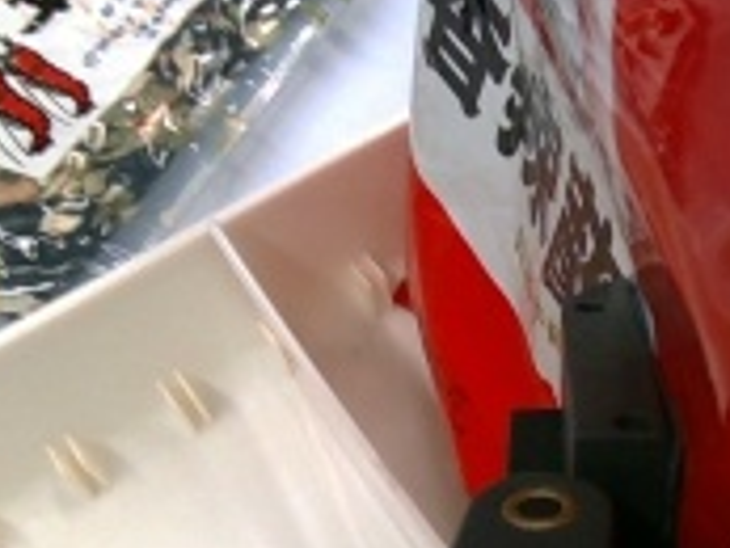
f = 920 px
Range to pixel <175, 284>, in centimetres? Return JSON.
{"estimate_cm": 19.7}
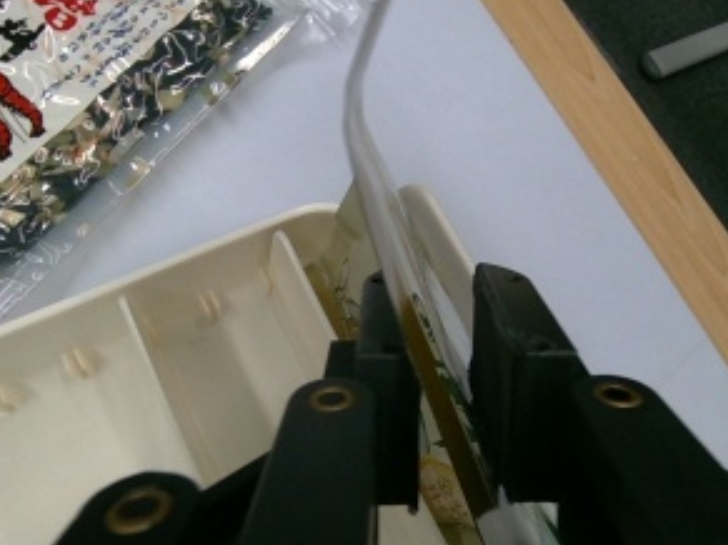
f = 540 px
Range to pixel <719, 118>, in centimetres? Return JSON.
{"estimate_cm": 124.7}
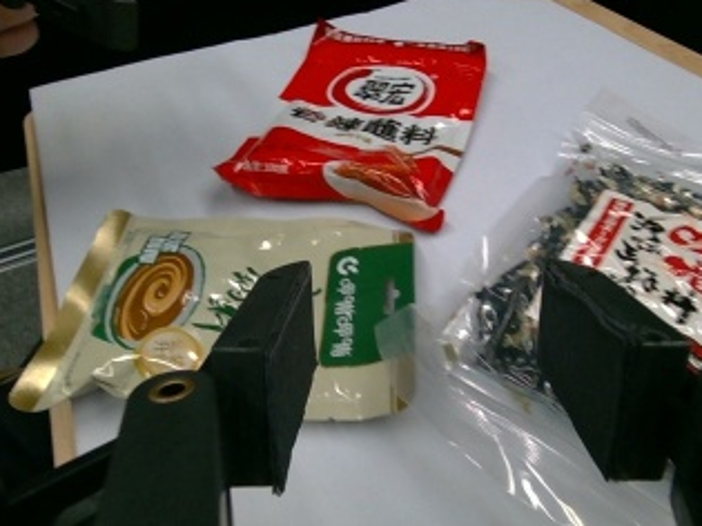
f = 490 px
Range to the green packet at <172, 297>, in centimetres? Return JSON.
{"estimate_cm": 25.3}
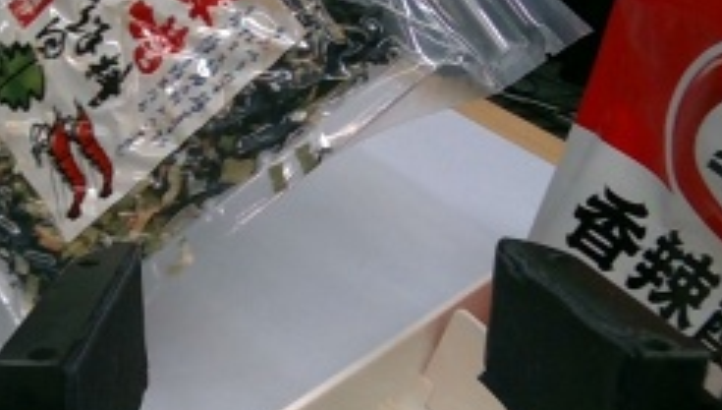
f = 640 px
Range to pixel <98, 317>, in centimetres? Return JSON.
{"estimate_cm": 7.5}
